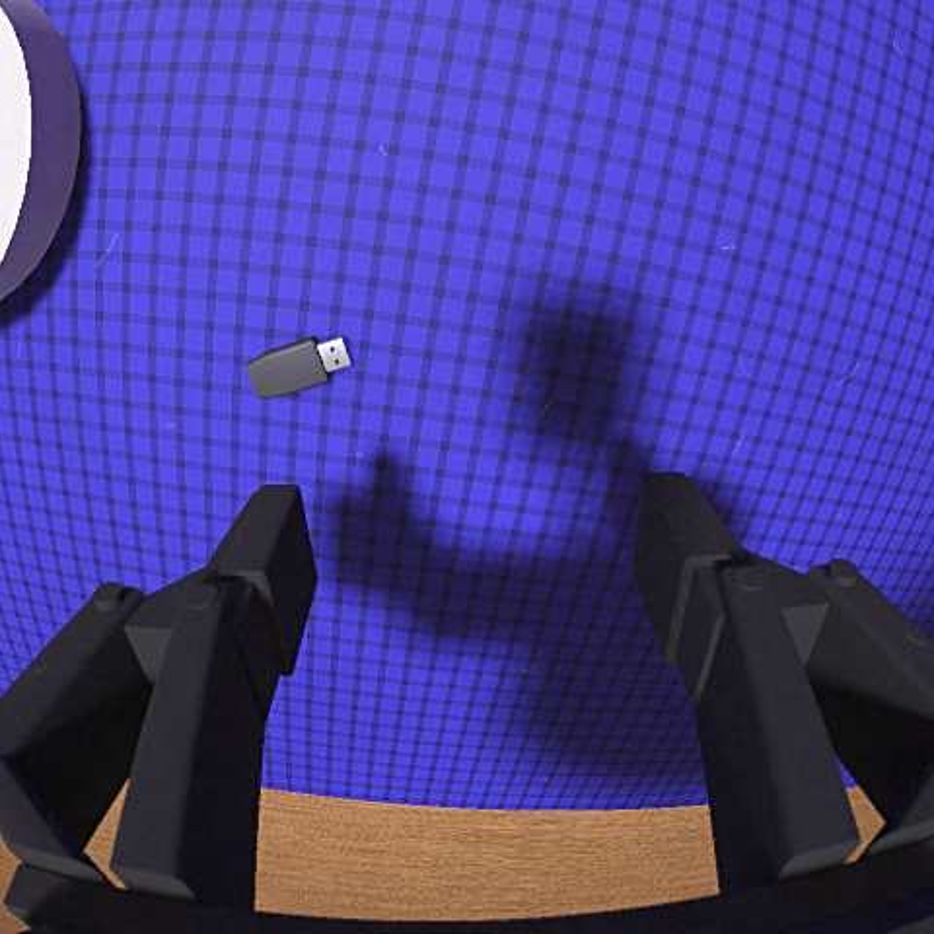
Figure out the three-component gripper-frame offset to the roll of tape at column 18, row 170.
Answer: Left: 10.4 cm, up: 7.0 cm and forward: 4.0 cm
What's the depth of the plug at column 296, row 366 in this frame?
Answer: 15.8 cm
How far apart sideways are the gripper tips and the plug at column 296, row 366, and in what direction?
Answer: Left: 4.4 cm
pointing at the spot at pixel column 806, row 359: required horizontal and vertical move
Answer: Right: 9.9 cm and up: 0.9 cm
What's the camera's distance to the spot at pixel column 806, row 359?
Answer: 17.2 cm
